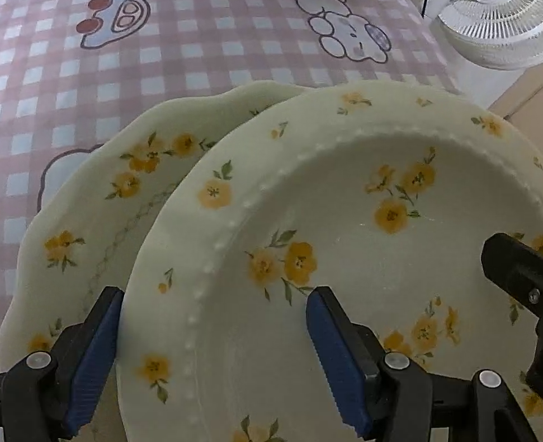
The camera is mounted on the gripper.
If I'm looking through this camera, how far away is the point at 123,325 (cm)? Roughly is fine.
about 10 centimetres

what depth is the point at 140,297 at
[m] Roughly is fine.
about 0.10 metres

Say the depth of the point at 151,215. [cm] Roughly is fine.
about 13 centimetres

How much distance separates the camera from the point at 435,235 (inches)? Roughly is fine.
about 5 inches

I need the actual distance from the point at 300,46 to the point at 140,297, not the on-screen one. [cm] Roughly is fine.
about 17 centimetres

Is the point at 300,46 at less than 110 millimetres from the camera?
no

